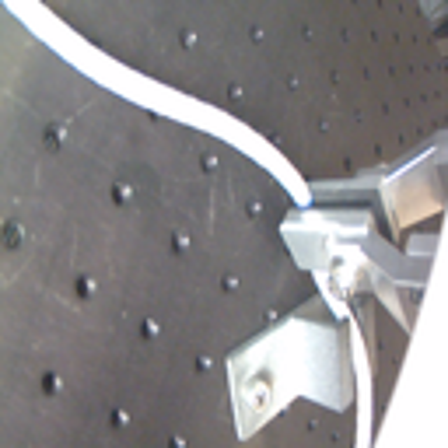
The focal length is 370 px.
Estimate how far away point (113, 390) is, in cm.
11.1
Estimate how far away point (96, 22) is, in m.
0.106
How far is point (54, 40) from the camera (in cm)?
9.2
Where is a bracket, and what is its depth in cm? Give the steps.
Location: (292, 376)
Edge pixels: (228, 383), (349, 347)
Span in pixels = √((349 - 228)² + (383 - 347)²) = 126 px
True span ≈ 4.8 cm
Depth = focal length · true span / span in pixels = 370 · 4.8 / 126 = 14.1 cm
